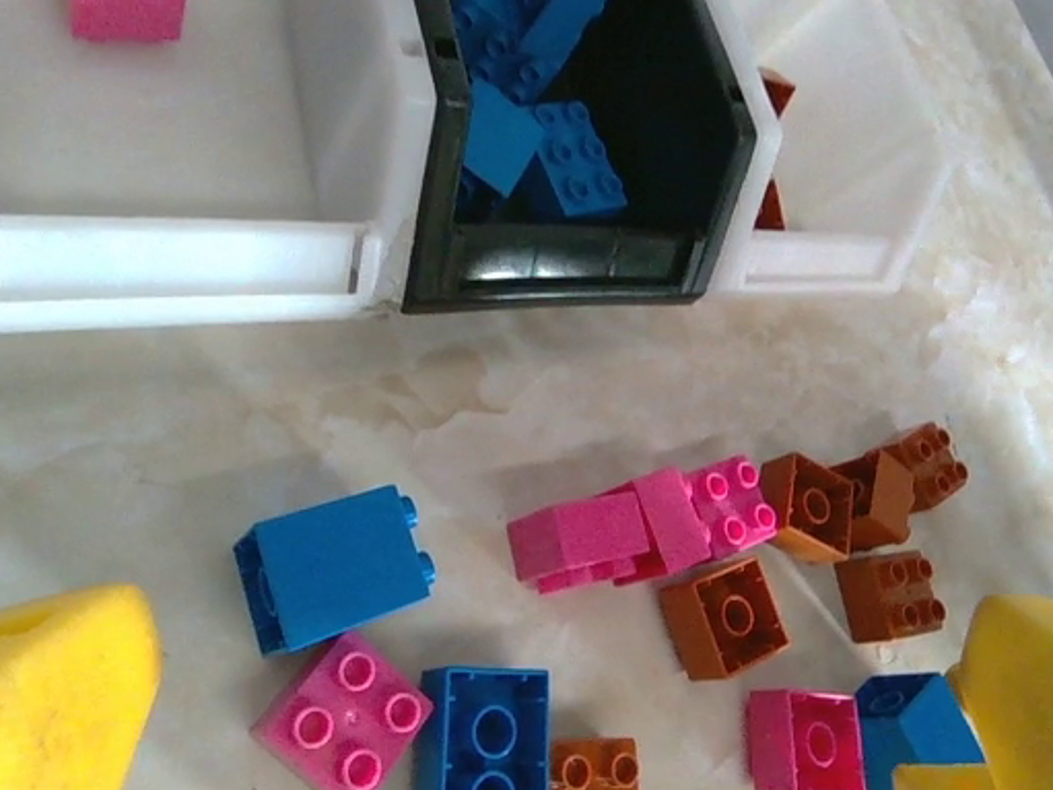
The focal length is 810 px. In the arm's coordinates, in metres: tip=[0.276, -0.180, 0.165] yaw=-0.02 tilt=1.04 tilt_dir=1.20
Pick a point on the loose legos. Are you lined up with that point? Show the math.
Loose legos: pixel (691, 557)
Where the gripper would land if it went straight down: (269, 697)
Gap right in the picture ≈ 0.118 m
Gap up in the picture ≈ 0.044 m
Picture right, in the arm's axes = (cos(yaw), sin(yaw)) = (cos(-0.02), sin(-0.02)) = (1.000, -0.020)
Picture up, in the arm's axes = (-sin(yaw), cos(yaw)) = (0.020, 1.000)
Move = gap right × picture right + gap up × picture up = 0.118 × (1.000, -0.020) + 0.044 × (0.020, 1.000) = (0.119, 0.042) m
New position = tip + move = (0.276, -0.180) + (0.119, 0.042) = (0.395, -0.138) m
Distance to move = √(0.119² + 0.042²) = 0.126 m
Lined up (within 0.02 m)? 0.126 ≥ 0.02, so no
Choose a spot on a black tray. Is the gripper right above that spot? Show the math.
Black tray: pixel (547, 269)
Where the gripper would land if it went straight down: (269, 697)
Gap right in the picture ≈ 0.060 m
Gap up in the picture ≈ 0.130 m
Picture right, in the arm's axes = (cos(yaw), sin(yaw)) = (cos(-0.02), sin(-0.02)) = (1.000, -0.020)
Picture up, in the arm's axes = (-sin(yaw), cos(yaw)) = (0.020, 1.000)
Move = gap right × picture right + gap up × picture up = 0.060 × (1.000, -0.020) + 0.130 × (0.020, 1.000) = (0.063, 0.129) m
New position = tip + move = (0.276, -0.180) + (0.063, 0.129) = (0.339, -0.051) m
Distance to move = √(0.063² + 0.129²) = 0.144 m
Lined up (within 0.02 m)? 0.144 ≥ 0.02, so no
